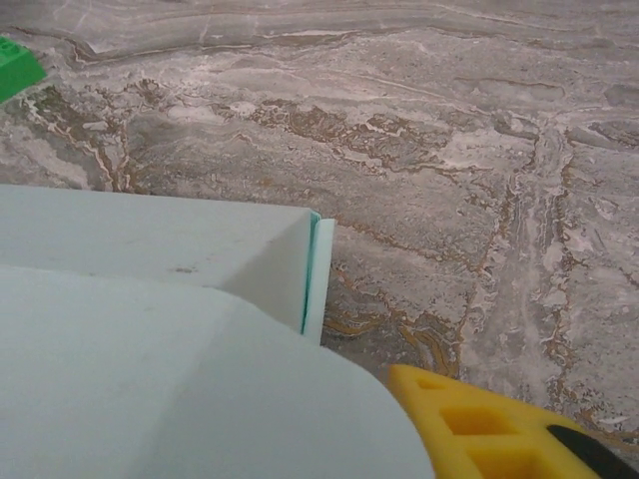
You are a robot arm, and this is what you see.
**Give the sideways, vertical and forward/back distances from the fingertips to the green block. Answer in cm. Leave out the unit. Positive means right and up and forward.**
(-20.3, 6.4, 21.7)

